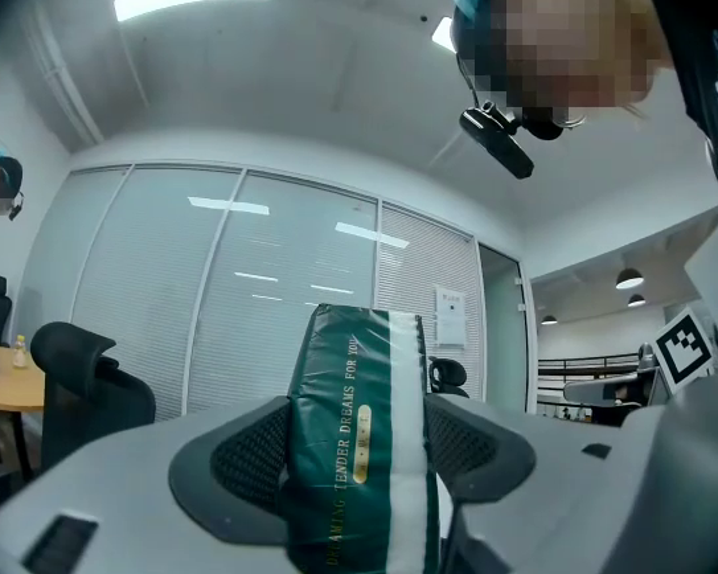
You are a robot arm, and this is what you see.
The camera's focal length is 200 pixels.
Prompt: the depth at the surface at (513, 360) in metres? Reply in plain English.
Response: Roughly 1.86 m from the viewpoint.

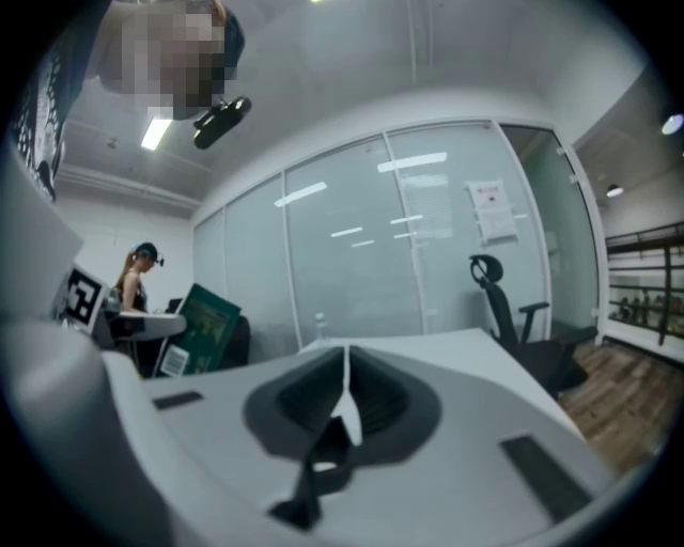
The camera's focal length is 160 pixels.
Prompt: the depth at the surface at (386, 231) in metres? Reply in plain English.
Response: Roughly 1.17 m from the viewpoint.

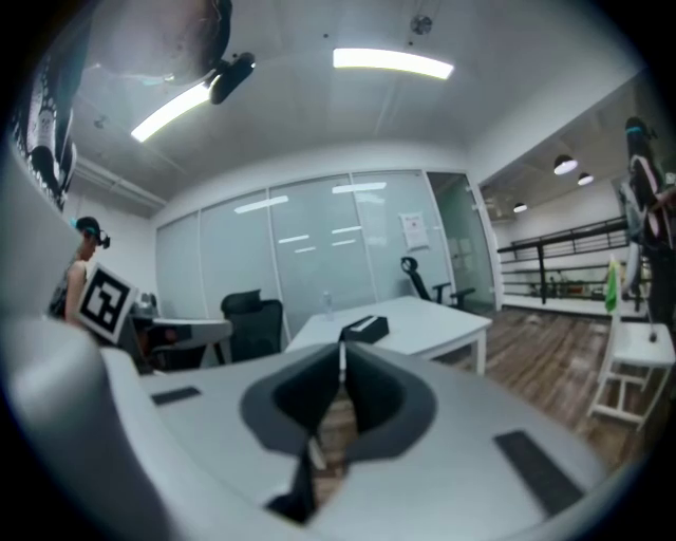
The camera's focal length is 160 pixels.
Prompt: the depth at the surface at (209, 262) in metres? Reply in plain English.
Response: Roughly 1.73 m from the viewpoint.

